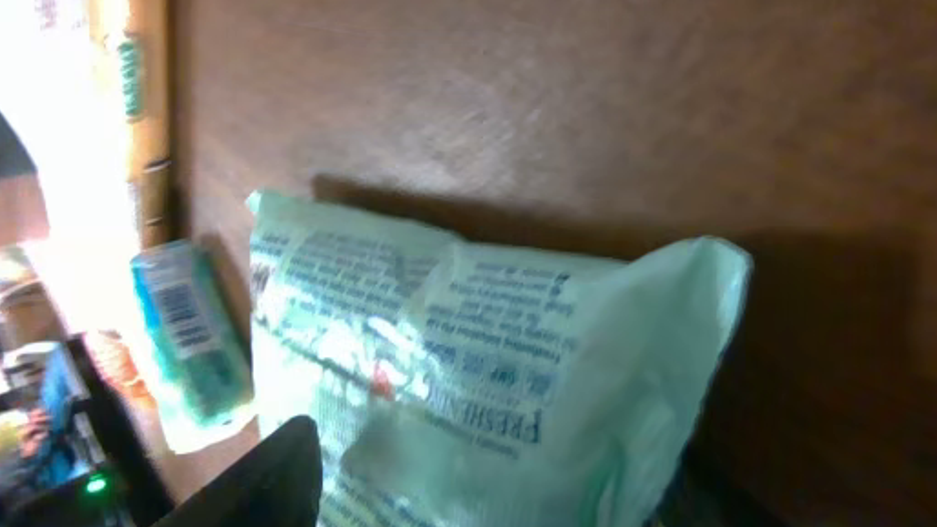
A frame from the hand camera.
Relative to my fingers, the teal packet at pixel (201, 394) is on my left.
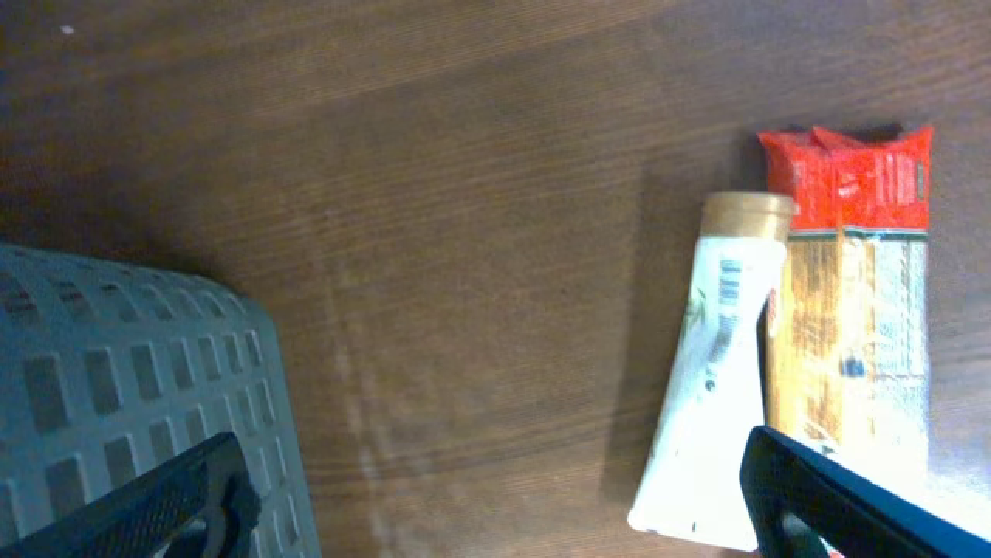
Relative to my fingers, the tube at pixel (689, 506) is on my right.
